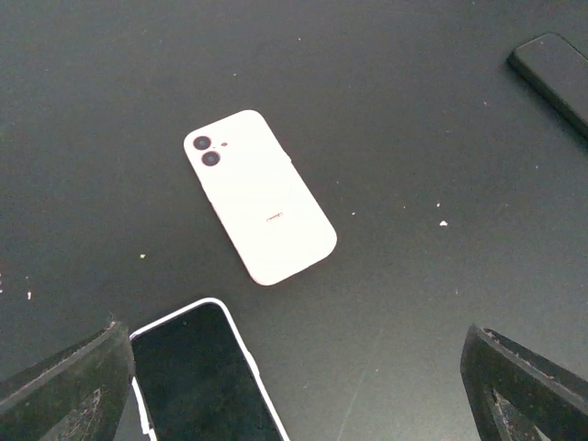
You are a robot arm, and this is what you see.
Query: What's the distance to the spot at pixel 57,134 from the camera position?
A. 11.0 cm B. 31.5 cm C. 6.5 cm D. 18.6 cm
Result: B. 31.5 cm
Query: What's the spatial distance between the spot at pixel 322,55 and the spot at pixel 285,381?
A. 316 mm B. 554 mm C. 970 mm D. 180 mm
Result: A. 316 mm
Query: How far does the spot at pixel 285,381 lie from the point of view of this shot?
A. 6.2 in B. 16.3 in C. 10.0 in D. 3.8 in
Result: C. 10.0 in
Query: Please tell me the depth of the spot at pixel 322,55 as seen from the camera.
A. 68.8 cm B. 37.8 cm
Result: B. 37.8 cm
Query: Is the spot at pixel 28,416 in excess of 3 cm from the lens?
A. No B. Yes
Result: B. Yes
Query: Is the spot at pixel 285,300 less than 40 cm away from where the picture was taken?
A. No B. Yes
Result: B. Yes
